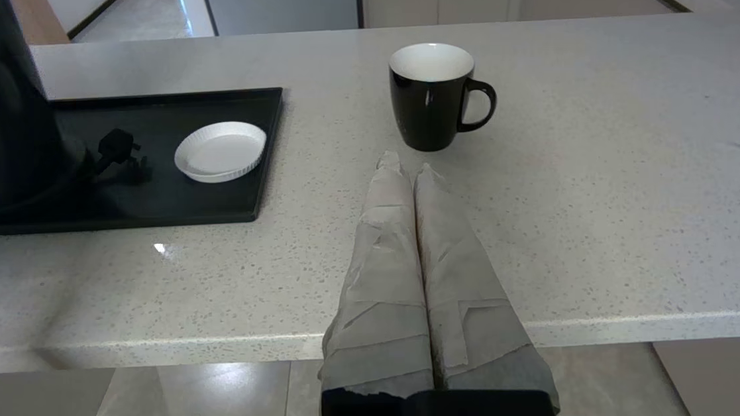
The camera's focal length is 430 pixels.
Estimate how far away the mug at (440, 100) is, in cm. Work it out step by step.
Physical size ≈ 11.0 cm
Edges: (407, 46), (459, 132)
Size in the image = √((459 - 407)² + (132 - 46)²) = 100 px
Distance = focal length × physical size / size in the image = 430 × 11.0 / 100 = 47.3 cm
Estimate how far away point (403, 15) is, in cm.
188.8
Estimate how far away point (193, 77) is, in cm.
62.2
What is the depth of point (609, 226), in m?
0.398
